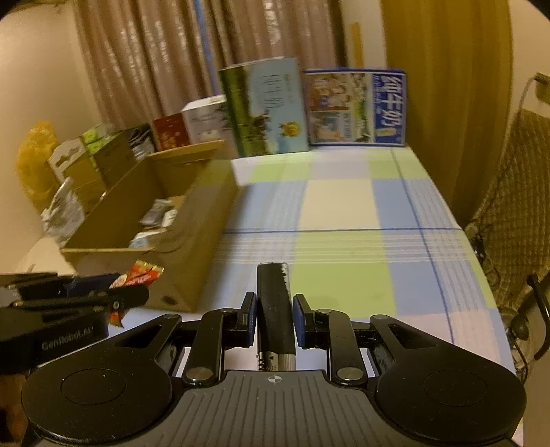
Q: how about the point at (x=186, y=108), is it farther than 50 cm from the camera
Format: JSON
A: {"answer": true}
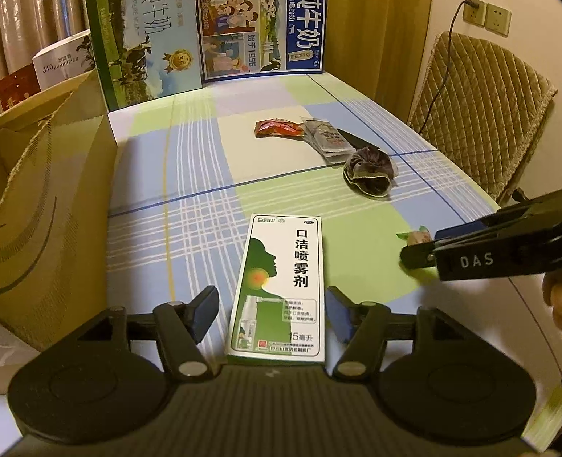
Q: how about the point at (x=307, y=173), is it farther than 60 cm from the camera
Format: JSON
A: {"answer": false}
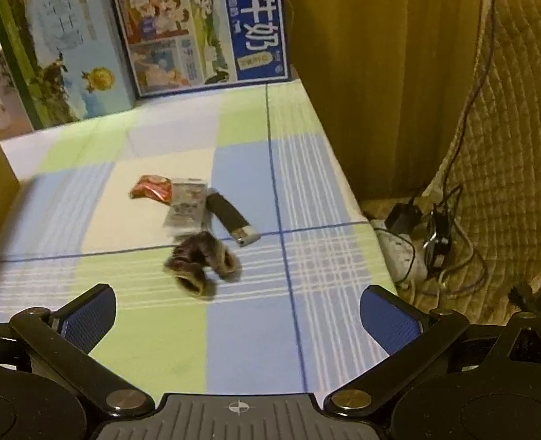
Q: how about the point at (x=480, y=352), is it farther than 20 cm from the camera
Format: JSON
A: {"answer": false}
